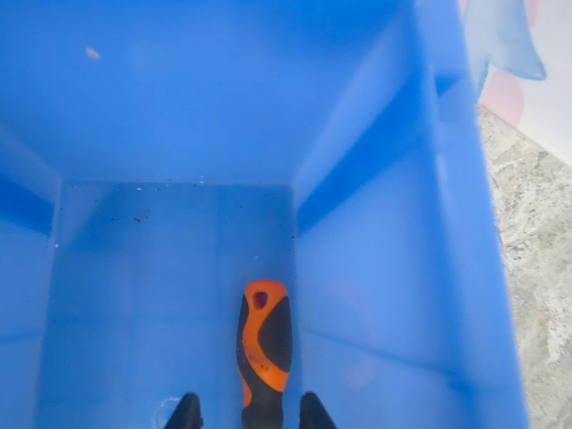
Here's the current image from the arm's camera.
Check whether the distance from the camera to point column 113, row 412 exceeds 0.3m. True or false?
false
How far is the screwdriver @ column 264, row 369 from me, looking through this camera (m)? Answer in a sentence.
Measured from the camera, the screwdriver @ column 264, row 369 is 0.128m away.
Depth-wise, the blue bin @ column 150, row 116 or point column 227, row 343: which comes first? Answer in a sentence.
The nearer to the camera, of the blue bin @ column 150, row 116 and point column 227, row 343, is the blue bin @ column 150, row 116.
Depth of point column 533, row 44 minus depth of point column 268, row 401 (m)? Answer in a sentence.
The depth of point column 533, row 44 exceeds that of point column 268, row 401 by 0.073m.
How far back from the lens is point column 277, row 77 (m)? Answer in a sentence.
Point column 277, row 77 lies at roughly 0.094m from the camera.
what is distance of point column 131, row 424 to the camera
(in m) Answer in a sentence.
The estimated depth of point column 131, row 424 from the camera is 0.134m.
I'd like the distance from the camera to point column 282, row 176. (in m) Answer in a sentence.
The depth of point column 282, row 176 is 0.163m.
